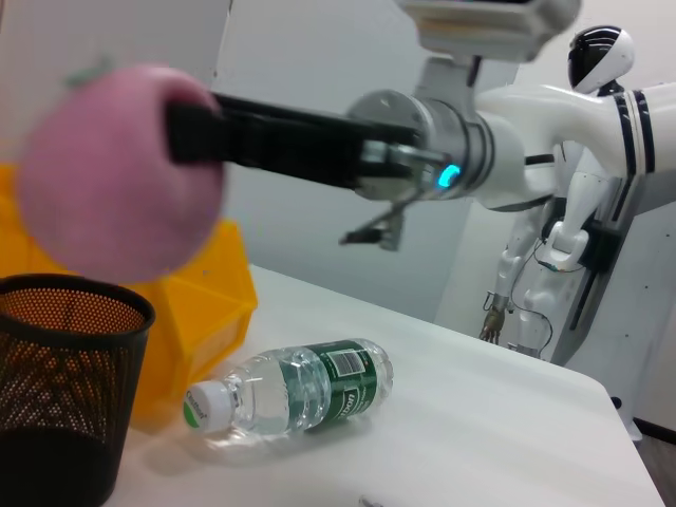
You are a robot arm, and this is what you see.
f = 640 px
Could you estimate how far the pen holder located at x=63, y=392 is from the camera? It's roughly 309 mm from the lens.
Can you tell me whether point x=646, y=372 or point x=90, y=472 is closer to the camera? Point x=90, y=472 sits closer.
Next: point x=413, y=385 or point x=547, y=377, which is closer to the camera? That's point x=413, y=385.
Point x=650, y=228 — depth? Roughly 1897 mm.
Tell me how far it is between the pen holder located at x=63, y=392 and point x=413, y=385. It comes to 379 mm.
